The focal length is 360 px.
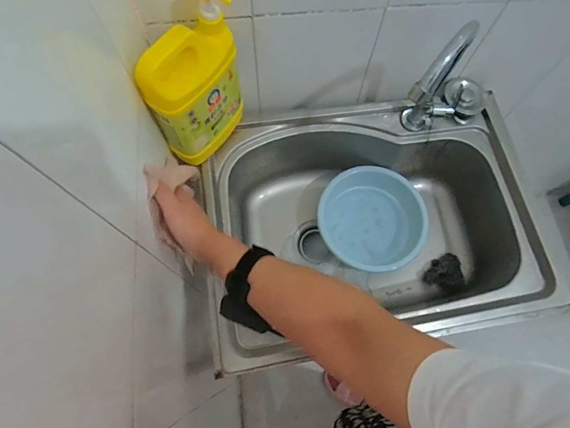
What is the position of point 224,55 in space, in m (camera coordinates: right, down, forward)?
(-0.083, -0.218, 0.501)

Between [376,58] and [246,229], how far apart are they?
0.41 m

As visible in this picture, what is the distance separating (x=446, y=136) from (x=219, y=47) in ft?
1.51

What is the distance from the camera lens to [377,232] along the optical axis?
77.1cm

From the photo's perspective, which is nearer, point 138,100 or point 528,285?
point 138,100

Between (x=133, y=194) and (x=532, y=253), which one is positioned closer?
(x=133, y=194)

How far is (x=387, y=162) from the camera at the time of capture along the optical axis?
30.64 inches

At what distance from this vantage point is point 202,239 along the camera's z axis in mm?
456

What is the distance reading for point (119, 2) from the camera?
0.44 meters

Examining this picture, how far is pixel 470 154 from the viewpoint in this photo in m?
0.69

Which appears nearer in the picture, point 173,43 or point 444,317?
point 173,43

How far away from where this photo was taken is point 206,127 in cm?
55.9

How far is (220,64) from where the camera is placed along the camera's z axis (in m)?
0.50

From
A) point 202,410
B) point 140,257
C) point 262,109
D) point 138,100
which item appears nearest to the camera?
point 140,257

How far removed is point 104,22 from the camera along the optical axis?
410 millimetres

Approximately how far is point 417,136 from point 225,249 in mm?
455

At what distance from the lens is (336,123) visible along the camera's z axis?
68.7 cm

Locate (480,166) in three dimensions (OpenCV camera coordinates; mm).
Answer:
(384, -94, 682)

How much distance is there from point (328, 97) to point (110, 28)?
0.41 meters

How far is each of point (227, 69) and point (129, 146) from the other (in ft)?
0.62

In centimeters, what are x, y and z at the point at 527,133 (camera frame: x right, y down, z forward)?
(104.1, -34.7, 148.6)

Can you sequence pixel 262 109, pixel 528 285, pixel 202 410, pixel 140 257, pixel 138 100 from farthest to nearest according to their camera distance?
pixel 202 410, pixel 262 109, pixel 528 285, pixel 138 100, pixel 140 257

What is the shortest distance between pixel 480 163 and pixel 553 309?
0.29m
